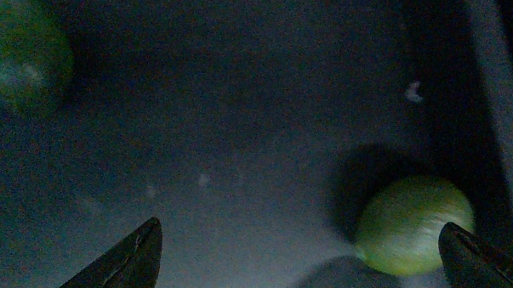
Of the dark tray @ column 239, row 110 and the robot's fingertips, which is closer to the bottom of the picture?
the robot's fingertips
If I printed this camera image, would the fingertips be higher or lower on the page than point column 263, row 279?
higher
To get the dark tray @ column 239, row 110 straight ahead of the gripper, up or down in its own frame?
down
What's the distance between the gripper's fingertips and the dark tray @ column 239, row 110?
17.3cm
